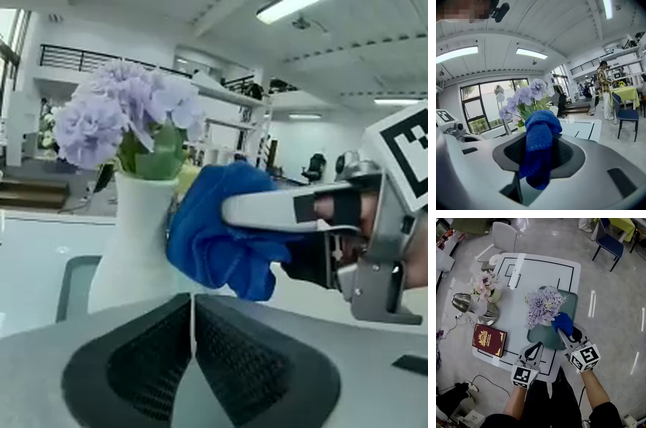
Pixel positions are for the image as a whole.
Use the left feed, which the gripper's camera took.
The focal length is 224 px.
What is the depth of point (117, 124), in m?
0.122
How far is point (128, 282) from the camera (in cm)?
20.1
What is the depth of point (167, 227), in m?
0.218
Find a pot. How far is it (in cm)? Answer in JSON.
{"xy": [134, 240], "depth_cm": 20.2}
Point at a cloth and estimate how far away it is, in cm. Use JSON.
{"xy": [221, 227], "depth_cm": 18.4}
